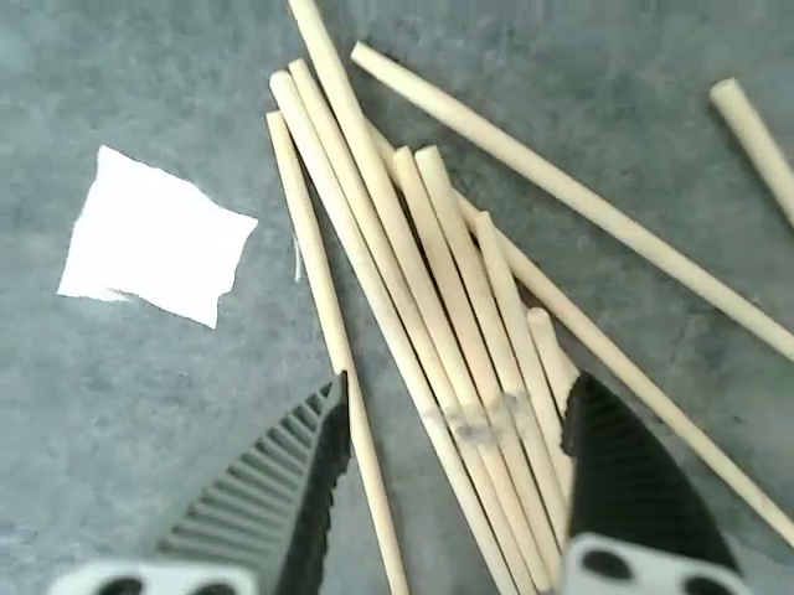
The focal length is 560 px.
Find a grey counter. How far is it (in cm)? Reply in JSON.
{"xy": [125, 410], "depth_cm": 15.9}
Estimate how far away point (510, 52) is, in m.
0.115
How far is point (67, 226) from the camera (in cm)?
13.2
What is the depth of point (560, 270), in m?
0.135
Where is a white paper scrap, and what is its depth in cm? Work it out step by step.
Location: (155, 237)
Edge pixels: (78, 219), (235, 270)
Apparent span = sqrt((235 - 78)**2 + (270 - 219)**2) = 165 px
Actual span ~ 3.7 cm
Depth = focal length * actual span / apparent span = 560 * 3.7 / 165 = 12.6 cm
